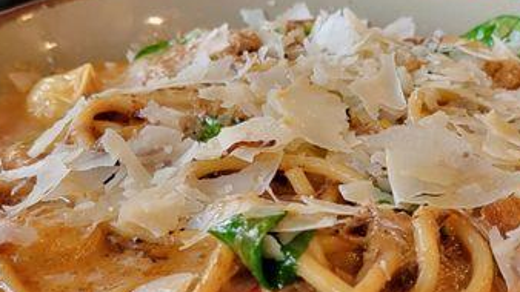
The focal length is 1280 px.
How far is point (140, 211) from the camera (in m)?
0.357
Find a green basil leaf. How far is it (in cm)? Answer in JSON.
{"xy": [254, 249], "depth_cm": 34.8}
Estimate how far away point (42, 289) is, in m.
0.352
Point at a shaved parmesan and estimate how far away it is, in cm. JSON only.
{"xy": [445, 168], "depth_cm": 37.1}
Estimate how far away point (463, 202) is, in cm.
36.6
